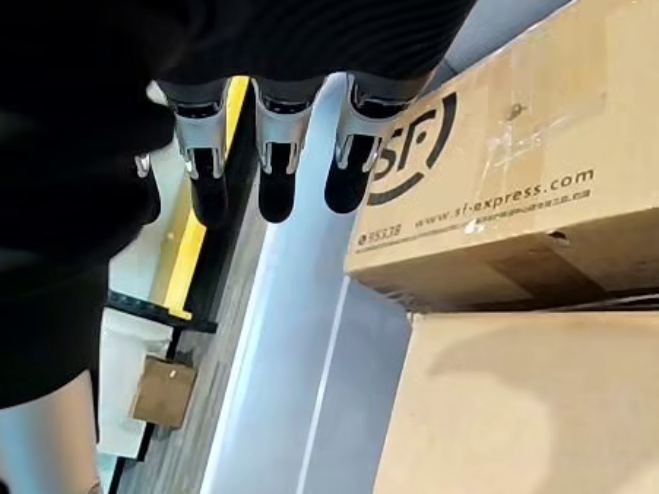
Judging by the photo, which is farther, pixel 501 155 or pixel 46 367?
pixel 501 155

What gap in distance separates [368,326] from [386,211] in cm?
10.9

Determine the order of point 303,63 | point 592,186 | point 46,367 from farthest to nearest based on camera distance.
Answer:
point 592,186 > point 303,63 > point 46,367

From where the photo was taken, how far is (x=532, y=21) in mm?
306

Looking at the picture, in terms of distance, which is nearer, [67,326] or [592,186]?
[67,326]

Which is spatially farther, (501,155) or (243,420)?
(243,420)

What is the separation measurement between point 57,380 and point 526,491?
0.242 metres

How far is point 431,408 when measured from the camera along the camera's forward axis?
0.299 metres

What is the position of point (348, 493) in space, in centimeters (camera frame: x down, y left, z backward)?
(19.9, -1.6, -36.3)

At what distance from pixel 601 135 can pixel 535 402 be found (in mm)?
130

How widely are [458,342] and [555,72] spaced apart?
0.155 metres

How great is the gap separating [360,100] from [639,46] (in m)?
0.169

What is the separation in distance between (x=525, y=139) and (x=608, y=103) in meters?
0.039

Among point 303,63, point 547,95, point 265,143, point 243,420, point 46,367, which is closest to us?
point 46,367

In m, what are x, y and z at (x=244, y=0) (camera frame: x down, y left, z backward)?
(-0.033, 0.012, -0.066)

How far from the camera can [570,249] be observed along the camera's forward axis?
242mm

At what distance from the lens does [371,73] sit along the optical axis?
9.5 centimetres

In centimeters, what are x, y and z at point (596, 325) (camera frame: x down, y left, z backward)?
(4.0, -12.9, -24.9)

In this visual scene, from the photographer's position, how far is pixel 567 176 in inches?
9.25

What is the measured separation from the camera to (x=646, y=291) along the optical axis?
0.256m

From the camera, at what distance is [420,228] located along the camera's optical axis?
0.998 feet

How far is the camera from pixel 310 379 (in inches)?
14.56

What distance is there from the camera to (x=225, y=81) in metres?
0.121
